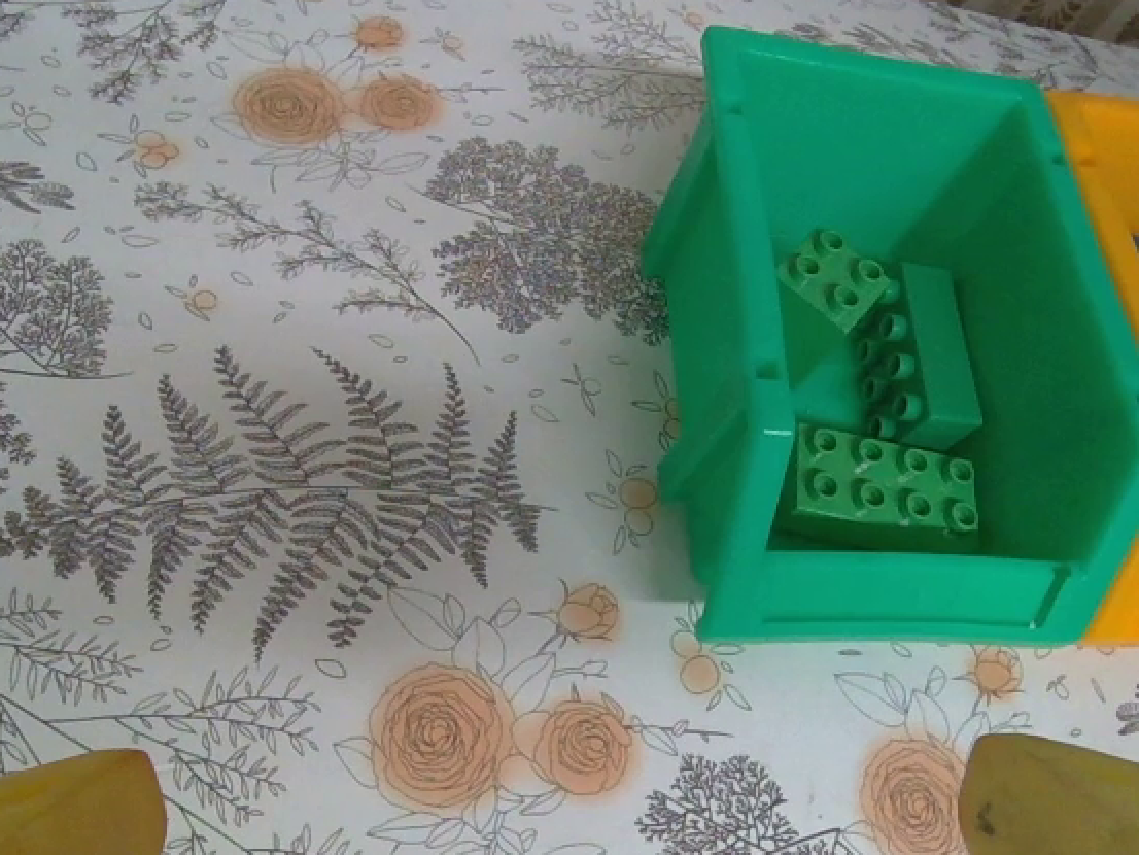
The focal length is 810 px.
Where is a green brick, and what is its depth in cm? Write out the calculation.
Position in the image: (919, 394)
Opposite edges: (861, 367), (967, 350)
Size in pixels = √((967 - 861)² + (367 - 350)²) = 107 px
Actual size ≈ 3.6 cm
Distance = focal length × actual size / size in pixels = 810 × 3.6 / 107 = 27.3 cm
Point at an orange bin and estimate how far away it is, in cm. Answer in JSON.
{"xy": [1129, 149], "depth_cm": 28.1}
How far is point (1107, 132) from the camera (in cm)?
27.4
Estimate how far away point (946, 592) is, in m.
0.229
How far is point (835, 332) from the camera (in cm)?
26.3
